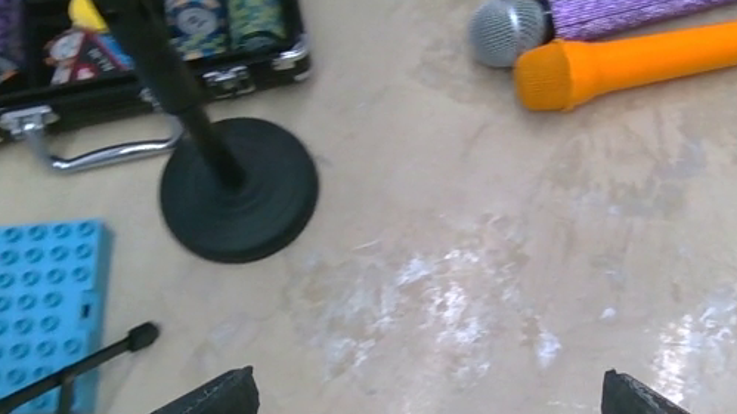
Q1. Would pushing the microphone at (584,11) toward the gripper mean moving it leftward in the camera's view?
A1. yes

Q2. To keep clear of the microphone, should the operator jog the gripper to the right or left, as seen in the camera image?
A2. left

